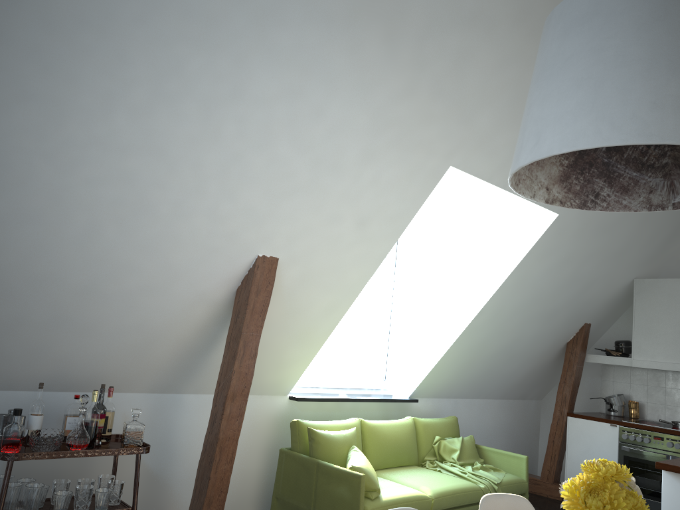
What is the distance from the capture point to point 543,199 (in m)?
2.03

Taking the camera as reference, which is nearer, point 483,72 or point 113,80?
point 113,80

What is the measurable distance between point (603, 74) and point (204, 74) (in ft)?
5.72

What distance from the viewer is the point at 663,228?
573 cm

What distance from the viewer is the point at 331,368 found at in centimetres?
2631

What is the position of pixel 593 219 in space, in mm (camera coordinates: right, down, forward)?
(2153, -302, 5005)

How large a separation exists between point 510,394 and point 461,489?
2.48 m

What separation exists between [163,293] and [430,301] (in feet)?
9.40

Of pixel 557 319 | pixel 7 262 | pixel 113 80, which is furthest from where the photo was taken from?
pixel 557 319

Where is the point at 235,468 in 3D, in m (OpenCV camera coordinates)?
(-0.75, 1.53, 4.23)

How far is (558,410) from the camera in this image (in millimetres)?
6339

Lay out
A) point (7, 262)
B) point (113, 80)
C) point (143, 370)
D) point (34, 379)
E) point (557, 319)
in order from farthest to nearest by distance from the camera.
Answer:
point (557, 319) → point (143, 370) → point (34, 379) → point (7, 262) → point (113, 80)

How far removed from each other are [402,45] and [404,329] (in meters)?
3.22

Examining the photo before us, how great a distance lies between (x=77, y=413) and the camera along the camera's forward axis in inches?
128

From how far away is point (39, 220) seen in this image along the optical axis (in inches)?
107

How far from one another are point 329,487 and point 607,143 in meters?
3.07

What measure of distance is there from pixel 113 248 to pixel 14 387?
41.2 inches

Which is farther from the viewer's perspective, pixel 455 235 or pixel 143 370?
pixel 455 235

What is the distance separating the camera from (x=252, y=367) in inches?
140

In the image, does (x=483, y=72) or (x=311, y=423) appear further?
(x=311, y=423)

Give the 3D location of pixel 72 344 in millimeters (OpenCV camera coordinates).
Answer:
(-1486, 495, 3267)

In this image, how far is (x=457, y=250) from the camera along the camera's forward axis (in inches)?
212

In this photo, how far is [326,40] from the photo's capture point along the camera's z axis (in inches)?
111
